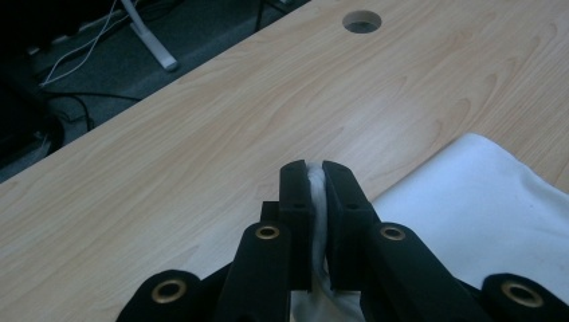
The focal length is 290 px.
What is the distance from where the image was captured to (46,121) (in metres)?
1.238

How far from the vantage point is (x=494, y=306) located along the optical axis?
5.2 centimetres

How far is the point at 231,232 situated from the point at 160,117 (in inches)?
6.53

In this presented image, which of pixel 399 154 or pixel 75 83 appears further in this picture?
pixel 75 83

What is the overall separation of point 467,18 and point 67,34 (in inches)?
80.84

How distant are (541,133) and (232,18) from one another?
1.637 meters

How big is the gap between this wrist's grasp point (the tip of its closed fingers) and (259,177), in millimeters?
166

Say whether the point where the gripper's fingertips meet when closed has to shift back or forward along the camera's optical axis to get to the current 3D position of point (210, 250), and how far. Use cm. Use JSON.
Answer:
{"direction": "forward", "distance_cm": 13.2}

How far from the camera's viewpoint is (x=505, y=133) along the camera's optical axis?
272mm

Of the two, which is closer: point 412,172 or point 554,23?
point 412,172

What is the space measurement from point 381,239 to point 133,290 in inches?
9.40

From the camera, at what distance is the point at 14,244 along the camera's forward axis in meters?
0.267

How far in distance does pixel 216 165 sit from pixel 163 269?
0.338ft

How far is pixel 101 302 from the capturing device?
0.764ft

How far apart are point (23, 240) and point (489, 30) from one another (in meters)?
0.543

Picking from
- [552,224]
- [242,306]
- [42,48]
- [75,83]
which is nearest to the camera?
[242,306]

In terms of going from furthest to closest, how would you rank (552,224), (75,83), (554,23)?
(75,83) → (554,23) → (552,224)

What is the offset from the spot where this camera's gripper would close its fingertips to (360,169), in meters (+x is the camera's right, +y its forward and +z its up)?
(0.060, 0.155, 0.000)

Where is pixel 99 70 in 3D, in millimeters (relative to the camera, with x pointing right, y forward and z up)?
(-964, 1509, 475)

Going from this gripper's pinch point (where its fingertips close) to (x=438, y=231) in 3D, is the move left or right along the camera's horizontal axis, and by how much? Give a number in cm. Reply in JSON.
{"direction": "right", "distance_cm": 10.6}

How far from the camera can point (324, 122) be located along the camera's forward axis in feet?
0.984

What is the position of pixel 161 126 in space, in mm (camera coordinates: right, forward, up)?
(-136, 322, 38)

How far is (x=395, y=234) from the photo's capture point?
7.0 centimetres

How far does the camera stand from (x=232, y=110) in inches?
12.67

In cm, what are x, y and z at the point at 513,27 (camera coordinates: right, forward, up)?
(27.0, 34.2, 15.8)

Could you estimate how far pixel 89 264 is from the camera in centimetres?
25.0

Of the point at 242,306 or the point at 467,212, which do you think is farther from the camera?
the point at 467,212
